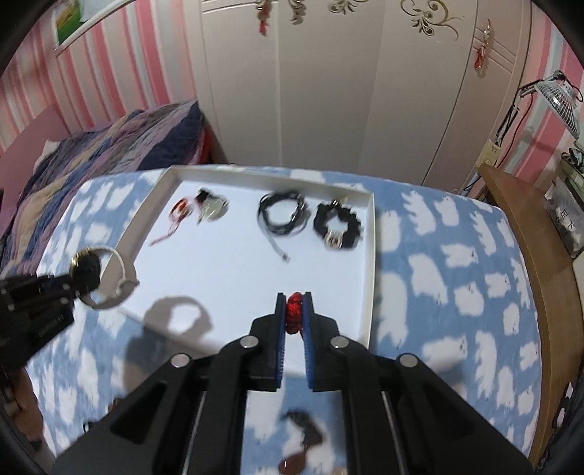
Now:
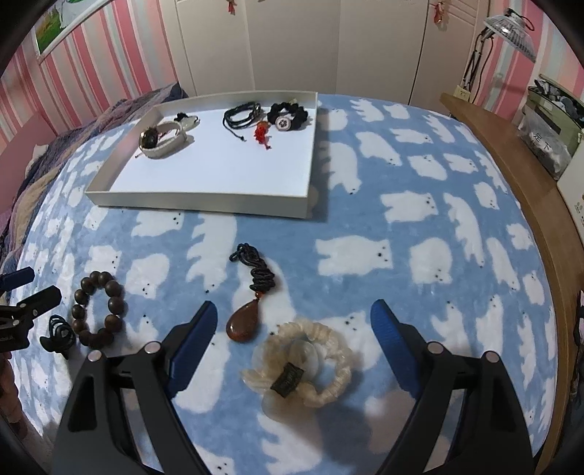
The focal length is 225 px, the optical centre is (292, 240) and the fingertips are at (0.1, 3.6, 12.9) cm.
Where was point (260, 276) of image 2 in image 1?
[310, 434]
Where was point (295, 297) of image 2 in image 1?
[336, 448]
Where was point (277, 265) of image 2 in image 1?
[325, 425]
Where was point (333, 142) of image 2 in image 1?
[386, 272]
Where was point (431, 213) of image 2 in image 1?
[461, 357]
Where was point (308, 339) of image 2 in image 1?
out of view
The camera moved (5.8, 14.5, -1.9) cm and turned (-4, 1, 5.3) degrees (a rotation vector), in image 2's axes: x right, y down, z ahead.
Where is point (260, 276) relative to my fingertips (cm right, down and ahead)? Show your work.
Same point in image 1: (310, 434)
Lens distortion: too large to triangulate
Estimated depth ≈ 18.2 cm
Right of the camera = (x - centre x) * depth / focal length = (260 - 292) * 18.2 / 225 = -2.6 cm
Down from the camera = (y - centre y) * depth / focal length = (276 - 240) * 18.2 / 225 = 2.9 cm
Offset = (right, down, depth) - fingertips = (-2.6, 2.9, 18.2) - (0.1, 3.6, 12.9) = (-2.7, -0.7, 5.3) cm
Between the fingers? no
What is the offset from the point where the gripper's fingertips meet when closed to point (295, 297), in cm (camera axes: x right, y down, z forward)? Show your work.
Same point in image 1: (336, 448)
Lens distortion: too large to triangulate
Estimated depth ≈ 18.6 cm
Right of the camera ≈ 0.3 cm
Down from the camera ≈ 4.9 cm
Offset = (right, down, depth) - fingertips = (0.3, 4.9, 18.6) - (0.1, 3.6, 12.9) = (0.2, 1.3, 5.7) cm
Between the fingers? no
